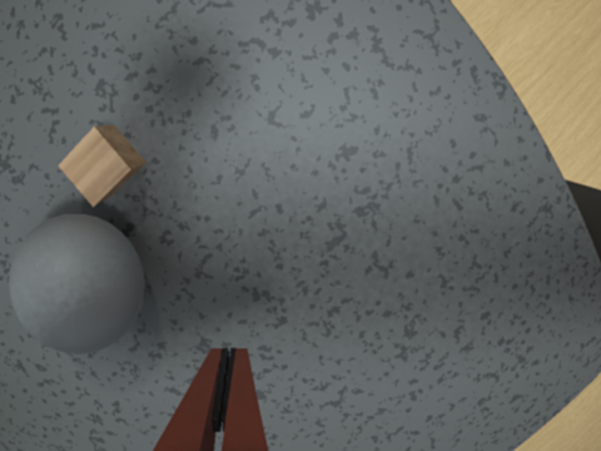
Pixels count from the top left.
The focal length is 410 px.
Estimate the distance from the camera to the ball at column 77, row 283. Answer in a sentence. In this image, the depth of the ball at column 77, row 283 is roughly 12.0 cm.
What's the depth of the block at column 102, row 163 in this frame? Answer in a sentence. The distance from the camera to the block at column 102, row 163 comes out to 13.9 cm.
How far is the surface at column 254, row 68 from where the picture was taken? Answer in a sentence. The range from the camera to the surface at column 254, row 68 is 15.6 cm.
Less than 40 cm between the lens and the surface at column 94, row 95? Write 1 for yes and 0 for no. 1
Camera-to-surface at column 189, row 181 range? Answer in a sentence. From where the picture was taken, the surface at column 189, row 181 is about 16.6 cm away.
